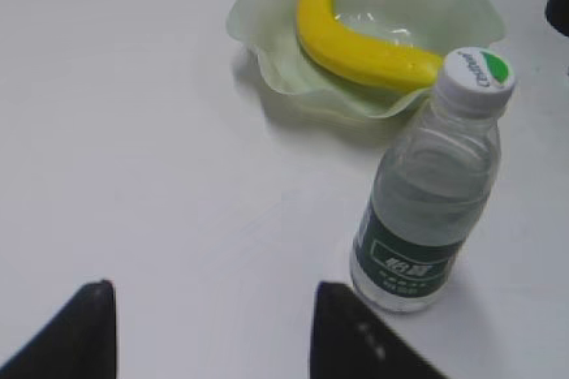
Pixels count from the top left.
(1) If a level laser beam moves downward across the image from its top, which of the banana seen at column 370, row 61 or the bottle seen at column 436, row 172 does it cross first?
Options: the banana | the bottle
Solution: the banana
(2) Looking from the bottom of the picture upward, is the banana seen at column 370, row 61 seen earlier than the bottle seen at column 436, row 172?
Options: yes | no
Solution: no
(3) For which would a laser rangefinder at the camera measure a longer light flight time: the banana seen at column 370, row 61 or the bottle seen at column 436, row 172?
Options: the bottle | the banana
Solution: the banana
